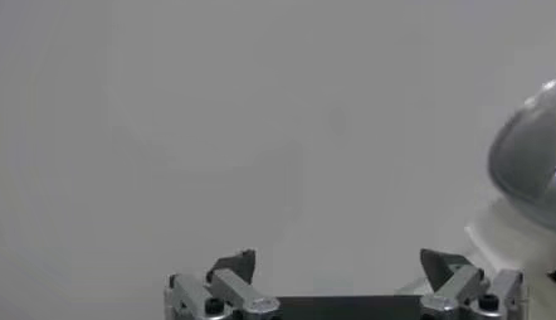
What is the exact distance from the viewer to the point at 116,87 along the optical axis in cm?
62.6

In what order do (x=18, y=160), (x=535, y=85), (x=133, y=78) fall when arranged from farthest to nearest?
(x=18, y=160) > (x=133, y=78) > (x=535, y=85)

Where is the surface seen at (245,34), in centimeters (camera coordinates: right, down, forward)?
(-4.3, -17.5, 58.5)

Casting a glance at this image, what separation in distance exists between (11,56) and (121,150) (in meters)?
0.204

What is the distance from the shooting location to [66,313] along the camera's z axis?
71.5 centimetres

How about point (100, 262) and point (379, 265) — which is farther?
point (100, 262)

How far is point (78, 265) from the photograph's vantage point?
0.694m

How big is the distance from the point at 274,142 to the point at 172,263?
256 mm

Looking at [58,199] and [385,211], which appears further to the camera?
[58,199]

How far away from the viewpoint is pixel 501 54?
0.543 metres

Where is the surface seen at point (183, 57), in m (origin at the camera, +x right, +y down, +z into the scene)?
(-0.133, -0.146, 0.604)

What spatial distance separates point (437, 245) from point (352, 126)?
224 millimetres

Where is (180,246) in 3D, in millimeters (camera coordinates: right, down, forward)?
(-151, 135, 664)

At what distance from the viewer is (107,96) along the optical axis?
0.631 metres

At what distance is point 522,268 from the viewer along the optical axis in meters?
0.242

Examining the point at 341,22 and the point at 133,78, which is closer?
the point at 341,22

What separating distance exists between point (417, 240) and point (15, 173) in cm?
62.7

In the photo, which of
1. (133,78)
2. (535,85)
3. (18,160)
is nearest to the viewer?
(535,85)

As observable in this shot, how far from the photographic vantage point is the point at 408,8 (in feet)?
1.797

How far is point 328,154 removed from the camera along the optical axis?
1.984 ft

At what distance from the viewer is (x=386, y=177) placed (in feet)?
1.971

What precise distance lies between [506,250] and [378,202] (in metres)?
0.358

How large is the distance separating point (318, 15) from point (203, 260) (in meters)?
0.408
